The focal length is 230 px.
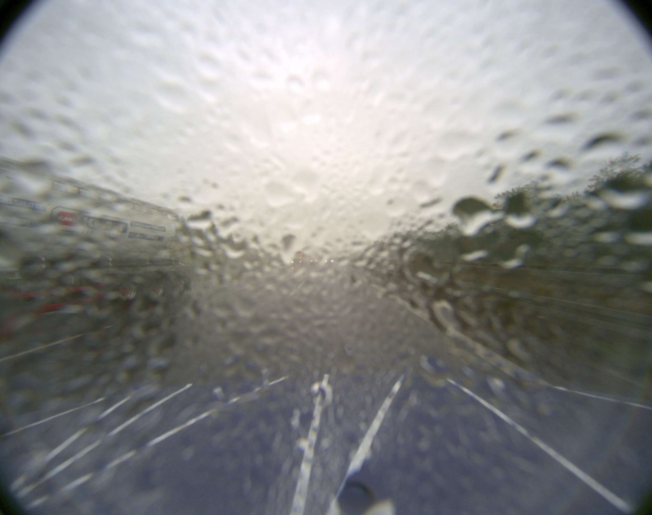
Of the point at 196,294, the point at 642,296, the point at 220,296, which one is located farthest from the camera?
the point at 196,294

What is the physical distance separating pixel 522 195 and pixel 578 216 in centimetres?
787

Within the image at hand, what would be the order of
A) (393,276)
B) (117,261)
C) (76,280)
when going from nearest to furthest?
(76,280) → (117,261) → (393,276)

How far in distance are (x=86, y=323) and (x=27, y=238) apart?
245cm

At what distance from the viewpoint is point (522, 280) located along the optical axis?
16.1 ft

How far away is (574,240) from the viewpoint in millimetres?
27348

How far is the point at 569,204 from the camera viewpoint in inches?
1189

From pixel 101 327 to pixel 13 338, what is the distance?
1341 mm

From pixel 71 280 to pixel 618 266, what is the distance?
38.9 metres

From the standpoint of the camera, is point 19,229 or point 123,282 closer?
point 19,229

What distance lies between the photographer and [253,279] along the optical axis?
566 inches

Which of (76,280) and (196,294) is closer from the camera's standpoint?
(76,280)

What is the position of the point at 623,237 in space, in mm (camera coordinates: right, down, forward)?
(30015, -2273, 23198)

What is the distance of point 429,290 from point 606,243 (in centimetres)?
2825

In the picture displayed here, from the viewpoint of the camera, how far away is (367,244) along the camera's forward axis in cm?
287

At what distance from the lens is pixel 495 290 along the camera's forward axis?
7510mm

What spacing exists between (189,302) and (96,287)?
8.66 ft

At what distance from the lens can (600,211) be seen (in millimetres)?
26879

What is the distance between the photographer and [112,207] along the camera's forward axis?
6.96 metres

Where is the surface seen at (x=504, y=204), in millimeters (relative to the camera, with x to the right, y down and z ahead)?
(31079, -9684, 40070)

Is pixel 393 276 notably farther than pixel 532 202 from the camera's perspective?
No

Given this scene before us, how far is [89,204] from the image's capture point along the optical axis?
643cm

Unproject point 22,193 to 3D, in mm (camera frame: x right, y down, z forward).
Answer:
(-6640, -1442, 4992)
